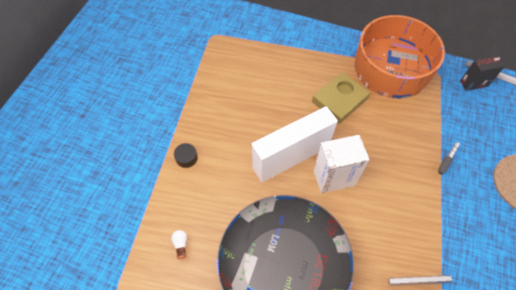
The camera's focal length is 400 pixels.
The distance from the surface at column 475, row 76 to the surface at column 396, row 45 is 13cm.
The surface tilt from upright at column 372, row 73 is 1°.
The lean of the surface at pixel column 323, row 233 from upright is 43°.
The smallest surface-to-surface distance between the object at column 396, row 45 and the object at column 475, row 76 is 4cm.
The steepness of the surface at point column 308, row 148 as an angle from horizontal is 90°.
